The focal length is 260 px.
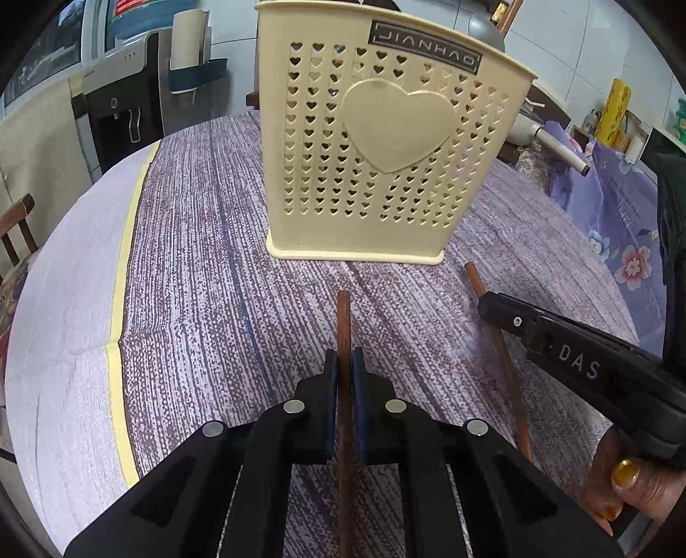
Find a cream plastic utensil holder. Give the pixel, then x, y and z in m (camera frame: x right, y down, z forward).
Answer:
(377, 141), at (0.016, -0.070, 0.111)

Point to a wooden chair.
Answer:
(19, 220)

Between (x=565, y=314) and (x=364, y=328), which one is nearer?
(x=364, y=328)

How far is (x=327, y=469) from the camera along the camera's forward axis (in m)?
0.098

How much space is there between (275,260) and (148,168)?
24.1cm

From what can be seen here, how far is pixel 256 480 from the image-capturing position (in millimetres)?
47

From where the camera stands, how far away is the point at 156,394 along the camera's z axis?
0.103m

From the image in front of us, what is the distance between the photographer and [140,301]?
5.25 inches

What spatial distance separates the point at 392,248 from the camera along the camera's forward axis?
17.6 centimetres

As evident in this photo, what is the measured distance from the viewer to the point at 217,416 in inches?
4.12

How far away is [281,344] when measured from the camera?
13.4cm

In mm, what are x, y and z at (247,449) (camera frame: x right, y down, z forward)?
(-26, 43, 57)

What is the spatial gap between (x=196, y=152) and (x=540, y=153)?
836 millimetres

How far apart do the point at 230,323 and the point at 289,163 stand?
0.091 m

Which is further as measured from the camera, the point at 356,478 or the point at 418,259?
the point at 418,259

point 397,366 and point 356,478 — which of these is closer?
point 356,478

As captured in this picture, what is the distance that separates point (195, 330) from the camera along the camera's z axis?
0.130 meters

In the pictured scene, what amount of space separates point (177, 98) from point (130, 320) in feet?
2.125

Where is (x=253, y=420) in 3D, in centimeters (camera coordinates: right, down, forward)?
(-4.3, 6.2, 10.7)

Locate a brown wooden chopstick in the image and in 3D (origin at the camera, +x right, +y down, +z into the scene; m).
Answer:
(343, 317), at (0.000, 0.016, 0.146)
